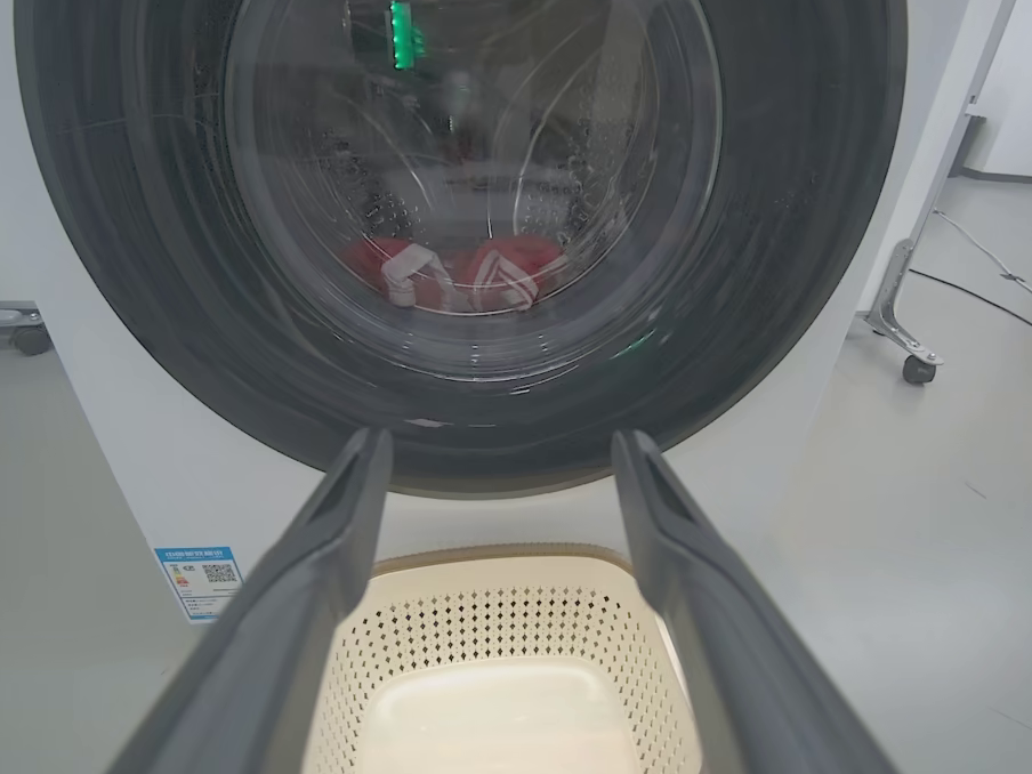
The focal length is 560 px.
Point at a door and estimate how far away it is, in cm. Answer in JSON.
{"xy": [125, 240], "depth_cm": 29.8}
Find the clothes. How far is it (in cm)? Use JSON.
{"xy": [466, 273], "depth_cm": 47.1}
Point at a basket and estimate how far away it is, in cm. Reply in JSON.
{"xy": [500, 553], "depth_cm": 49.4}
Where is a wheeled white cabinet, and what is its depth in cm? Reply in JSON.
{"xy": [26, 336], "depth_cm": 96.8}
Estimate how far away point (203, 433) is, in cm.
41.4
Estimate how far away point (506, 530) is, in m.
0.50
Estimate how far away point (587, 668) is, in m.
0.53
